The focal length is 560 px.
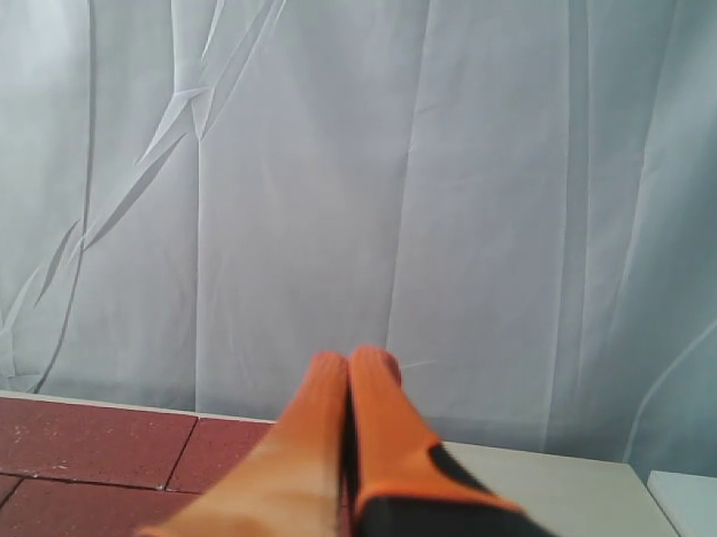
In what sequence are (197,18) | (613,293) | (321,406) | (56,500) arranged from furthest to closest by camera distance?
(613,293), (197,18), (56,500), (321,406)

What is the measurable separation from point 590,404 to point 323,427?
2.517 ft

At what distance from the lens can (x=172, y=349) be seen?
2.463ft

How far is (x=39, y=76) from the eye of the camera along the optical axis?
0.640 metres

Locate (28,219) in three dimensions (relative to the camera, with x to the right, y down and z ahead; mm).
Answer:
(-406, -60, 696)

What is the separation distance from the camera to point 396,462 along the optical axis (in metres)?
0.077

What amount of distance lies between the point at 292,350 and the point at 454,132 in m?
0.345

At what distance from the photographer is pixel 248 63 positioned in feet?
2.072

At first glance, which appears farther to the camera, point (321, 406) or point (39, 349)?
point (39, 349)

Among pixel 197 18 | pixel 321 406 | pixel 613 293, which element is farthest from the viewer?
pixel 613 293

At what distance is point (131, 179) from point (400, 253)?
33.7 cm

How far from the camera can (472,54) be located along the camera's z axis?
0.626m

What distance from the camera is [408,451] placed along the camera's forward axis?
0.264ft

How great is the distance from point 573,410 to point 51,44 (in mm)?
784

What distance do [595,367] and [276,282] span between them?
42.8cm

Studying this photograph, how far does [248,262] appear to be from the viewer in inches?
27.91

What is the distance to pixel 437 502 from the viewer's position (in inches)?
2.69

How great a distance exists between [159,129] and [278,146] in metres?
0.140

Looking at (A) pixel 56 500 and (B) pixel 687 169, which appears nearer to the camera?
(A) pixel 56 500

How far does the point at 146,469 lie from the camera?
0.558 m

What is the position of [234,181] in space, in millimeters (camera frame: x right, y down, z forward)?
(-149, -105, 676)

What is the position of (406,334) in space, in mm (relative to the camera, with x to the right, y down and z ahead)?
(62, 85, 739)

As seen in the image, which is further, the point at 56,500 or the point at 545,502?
the point at 545,502
